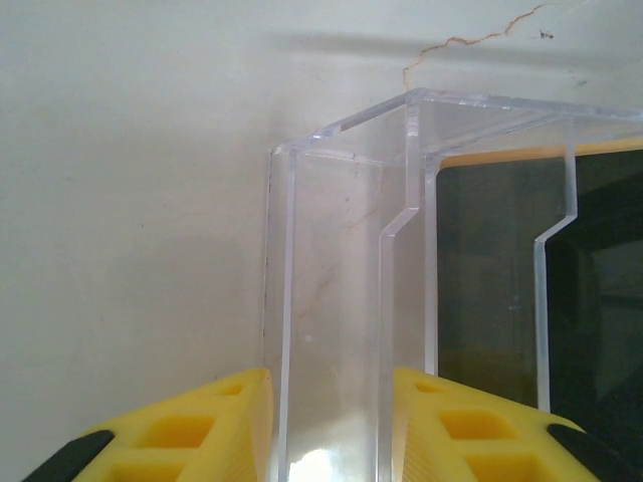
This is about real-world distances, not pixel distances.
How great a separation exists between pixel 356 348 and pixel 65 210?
0.083 metres

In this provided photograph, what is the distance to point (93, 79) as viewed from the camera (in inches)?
3.90

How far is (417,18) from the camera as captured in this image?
0.133 metres

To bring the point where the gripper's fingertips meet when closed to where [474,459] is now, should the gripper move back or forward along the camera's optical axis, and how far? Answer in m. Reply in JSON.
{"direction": "back", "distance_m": 0.037}

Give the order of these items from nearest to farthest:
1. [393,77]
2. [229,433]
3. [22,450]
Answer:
[229,433] < [22,450] < [393,77]

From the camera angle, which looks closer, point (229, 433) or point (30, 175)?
point (229, 433)

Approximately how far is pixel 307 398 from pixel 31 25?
0.386 ft

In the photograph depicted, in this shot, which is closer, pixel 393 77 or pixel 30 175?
pixel 30 175

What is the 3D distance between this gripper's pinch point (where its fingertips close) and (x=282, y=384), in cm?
1.8

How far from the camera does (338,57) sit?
122 millimetres

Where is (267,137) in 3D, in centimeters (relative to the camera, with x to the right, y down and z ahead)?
(-1.5, -2.9, 11.2)

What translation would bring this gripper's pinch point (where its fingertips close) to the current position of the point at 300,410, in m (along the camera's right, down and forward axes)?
(-0.007, 0.011, 0.014)

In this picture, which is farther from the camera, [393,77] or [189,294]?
[393,77]

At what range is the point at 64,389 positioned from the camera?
0.091 metres

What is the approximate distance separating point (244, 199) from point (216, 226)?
1.1cm

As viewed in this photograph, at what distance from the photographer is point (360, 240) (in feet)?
0.385

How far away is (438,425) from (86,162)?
0.097 meters

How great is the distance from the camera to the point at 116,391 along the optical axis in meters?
0.094

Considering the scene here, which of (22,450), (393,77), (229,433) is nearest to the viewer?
(229,433)

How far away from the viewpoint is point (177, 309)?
100mm

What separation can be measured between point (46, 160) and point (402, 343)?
10.6 cm

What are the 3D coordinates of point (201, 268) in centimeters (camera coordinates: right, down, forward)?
(-3.1, 0.7, 10.3)

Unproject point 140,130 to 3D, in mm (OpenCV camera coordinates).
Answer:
(-47, -29, 101)

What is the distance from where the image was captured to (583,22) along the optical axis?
0.160 m

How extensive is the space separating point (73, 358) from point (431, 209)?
103 millimetres

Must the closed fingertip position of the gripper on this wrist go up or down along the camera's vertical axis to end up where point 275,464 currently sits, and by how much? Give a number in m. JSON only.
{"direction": "down", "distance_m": 0.025}

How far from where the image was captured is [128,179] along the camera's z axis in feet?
0.326
